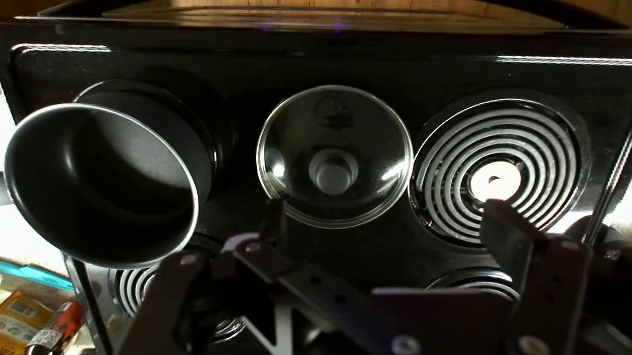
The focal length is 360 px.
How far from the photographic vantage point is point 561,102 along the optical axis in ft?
1.36

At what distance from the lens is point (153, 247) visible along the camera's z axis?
43.4 centimetres

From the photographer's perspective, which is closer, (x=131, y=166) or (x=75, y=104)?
(x=75, y=104)

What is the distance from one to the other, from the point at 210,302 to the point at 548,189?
1.546 ft

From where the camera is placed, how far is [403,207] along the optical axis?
48.3 cm

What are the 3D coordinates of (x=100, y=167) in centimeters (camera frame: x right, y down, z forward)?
(-27.1, -1.3, 45.1)

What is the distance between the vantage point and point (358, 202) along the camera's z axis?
1.569 feet

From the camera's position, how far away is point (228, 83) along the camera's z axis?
0.42 metres

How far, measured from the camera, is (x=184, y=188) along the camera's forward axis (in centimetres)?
46.2

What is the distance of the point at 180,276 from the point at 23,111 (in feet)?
1.53

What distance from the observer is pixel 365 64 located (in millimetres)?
405

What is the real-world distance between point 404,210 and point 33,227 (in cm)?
43.4

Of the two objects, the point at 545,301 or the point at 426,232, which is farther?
the point at 426,232

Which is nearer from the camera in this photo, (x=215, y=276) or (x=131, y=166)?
(x=215, y=276)

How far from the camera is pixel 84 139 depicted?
1.419 ft

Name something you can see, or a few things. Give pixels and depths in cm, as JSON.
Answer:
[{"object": "pot", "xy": [103, 192], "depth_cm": 46.1}, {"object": "lid", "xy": [335, 133], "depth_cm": 44.1}]

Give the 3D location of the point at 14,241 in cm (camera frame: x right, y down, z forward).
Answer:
(-47.5, 9.9, 56.8)

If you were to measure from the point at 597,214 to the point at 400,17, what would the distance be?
0.36 metres
